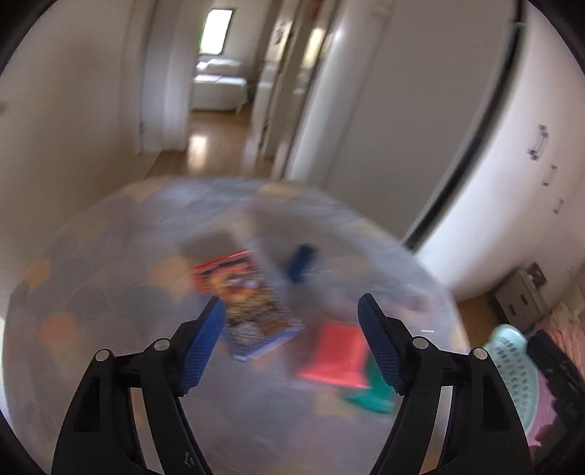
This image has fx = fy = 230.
farther from viewpoint the green wrapper located at [369, 396] vs the pale patterned cloth located at [109, 255] - the pale patterned cloth
sensor-to-point [101, 271] distance - 6.8 inches
range the blue cap located at [301, 261] to the colourful carton located at [252, 303] - 2.5 inches
the colourful carton located at [252, 303] camera distance - 7.3 inches
the blue cap located at [301, 261] z-depth - 8.6 inches
the red packet located at [334, 360] depth value - 6.4 inches
estimated depth of point [409, 158] - 21.0 inches
the green wrapper located at [369, 396] ↔ the pale patterned cloth located at [109, 255] distance - 11.4 inches
